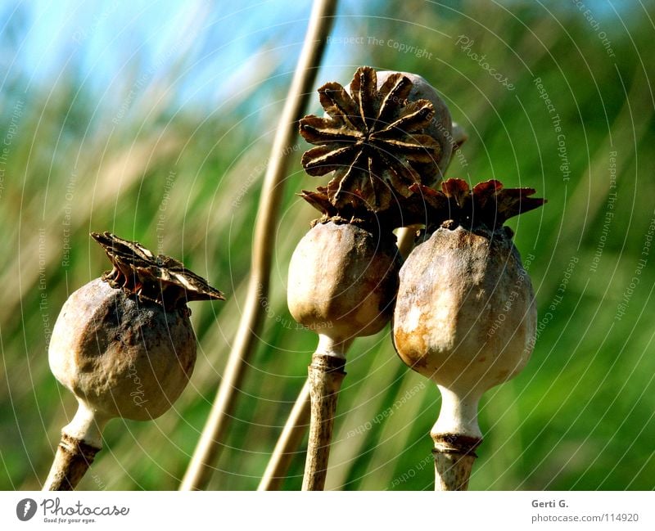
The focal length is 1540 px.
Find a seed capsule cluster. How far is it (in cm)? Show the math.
Pixel: (442, 267)
Opposite edges: (354, 77), (465, 486)
Size in the image = sqrt((465 - 354)^2 + (486 - 77)^2) = 424 px
True size ≈ 9.9 cm
Distance = focal length * true size / size in the image = 1540 * 9.9 / 424 = 36.0 cm
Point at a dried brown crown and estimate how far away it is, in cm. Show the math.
Pixel: (369, 141)
Opposite edges: (345, 207), (397, 73)
Size in the image = sqrt((397 - 345)^2 + (207 - 73)^2) = 144 px
True size ≈ 3.5 cm
Distance = focal length * true size / size in the image = 1540 * 3.5 / 144 = 37.4 cm
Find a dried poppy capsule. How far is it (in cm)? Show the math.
Pixel: (467, 312)
Opposite edges: (449, 488), (479, 184)
Size in the image = sqrt((479 - 449)^2 + (488 - 184)^2) = 305 px
True size ≈ 7.0 cm
Distance = focal length * true size / size in the image = 1540 * 7.0 / 305 = 35.3 cm
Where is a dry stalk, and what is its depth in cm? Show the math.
Pixel: (287, 442)
Opposite edges: (268, 489), (309, 382)
Size in the image = sqrt((309 - 268)^2 + (489 - 382)^2) = 115 px
True size ≈ 3.1 cm
Distance = focal length * true size / size in the image = 1540 * 3.1 / 115 = 41.5 cm
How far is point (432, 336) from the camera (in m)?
0.347
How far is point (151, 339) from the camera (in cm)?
35.6
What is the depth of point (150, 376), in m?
0.354
